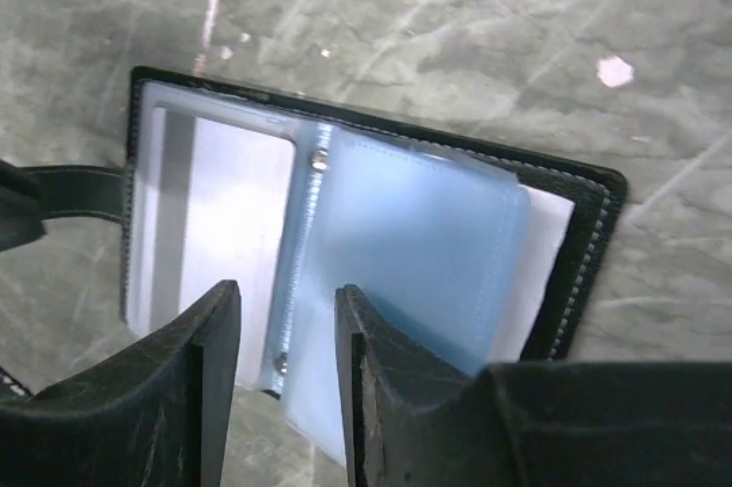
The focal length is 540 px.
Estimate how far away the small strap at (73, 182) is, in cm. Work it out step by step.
Real size ≈ 1.8 cm
Edge pixels: (71, 216), (75, 165)
Apparent size = √((75 - 71)² + (216 - 165)²) = 51 px
Distance = focal length × real size / apparent size = 540 × 1.8 / 51 = 19.1 cm
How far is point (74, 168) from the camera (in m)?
0.190
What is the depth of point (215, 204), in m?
0.174
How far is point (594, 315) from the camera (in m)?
0.138
